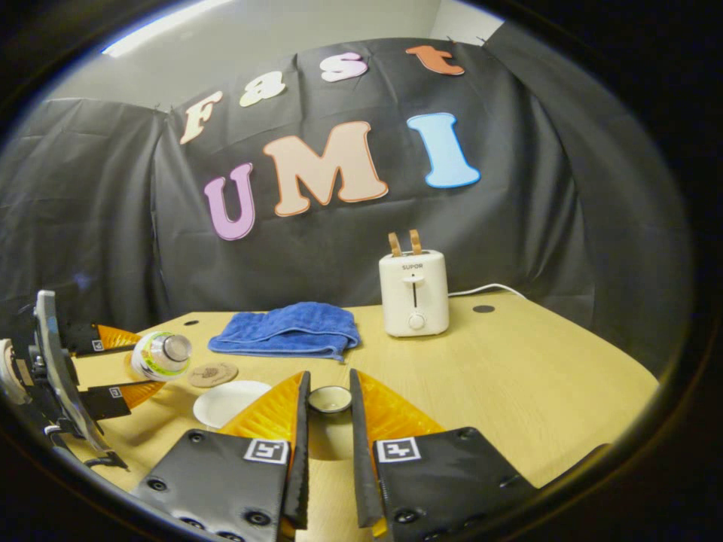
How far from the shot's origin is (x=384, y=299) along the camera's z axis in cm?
48.5

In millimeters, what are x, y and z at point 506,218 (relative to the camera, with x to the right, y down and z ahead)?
(444, -180, 627)

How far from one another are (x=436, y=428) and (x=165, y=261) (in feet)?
4.363

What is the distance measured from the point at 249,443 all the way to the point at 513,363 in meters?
0.371

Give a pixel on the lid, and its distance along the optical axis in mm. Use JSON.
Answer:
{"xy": [329, 400], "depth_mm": 114}

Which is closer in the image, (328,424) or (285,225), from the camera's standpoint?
(328,424)

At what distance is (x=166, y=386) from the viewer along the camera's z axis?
0.275m

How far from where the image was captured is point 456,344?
402 millimetres

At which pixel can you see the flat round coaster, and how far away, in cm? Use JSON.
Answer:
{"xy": [213, 373], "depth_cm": 34.0}

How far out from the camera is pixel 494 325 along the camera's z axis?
451 mm

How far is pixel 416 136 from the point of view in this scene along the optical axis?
26.62 inches

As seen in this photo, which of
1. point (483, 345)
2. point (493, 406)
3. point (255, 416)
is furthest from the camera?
point (483, 345)

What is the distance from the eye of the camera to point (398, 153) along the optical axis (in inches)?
27.66

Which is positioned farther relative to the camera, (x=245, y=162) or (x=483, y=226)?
(x=245, y=162)

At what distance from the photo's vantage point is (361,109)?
2.290ft

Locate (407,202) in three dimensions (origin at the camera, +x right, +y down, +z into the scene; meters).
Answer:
(0.146, -0.244, 0.725)

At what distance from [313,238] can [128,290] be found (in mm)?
974

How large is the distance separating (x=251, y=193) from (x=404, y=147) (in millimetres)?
590

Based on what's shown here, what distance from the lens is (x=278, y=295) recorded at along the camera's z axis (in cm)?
85.9
